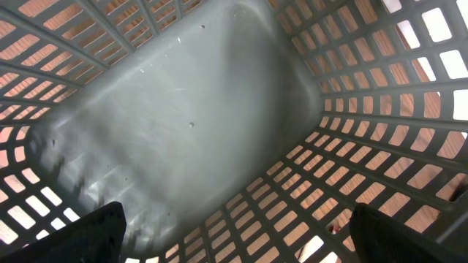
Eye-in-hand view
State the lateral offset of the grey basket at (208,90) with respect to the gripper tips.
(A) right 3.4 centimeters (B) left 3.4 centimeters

(B) left 3.4 centimeters

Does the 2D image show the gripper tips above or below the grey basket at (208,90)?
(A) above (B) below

(B) below

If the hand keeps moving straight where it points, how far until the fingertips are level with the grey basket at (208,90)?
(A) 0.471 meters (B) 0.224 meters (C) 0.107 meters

(B) 0.224 meters

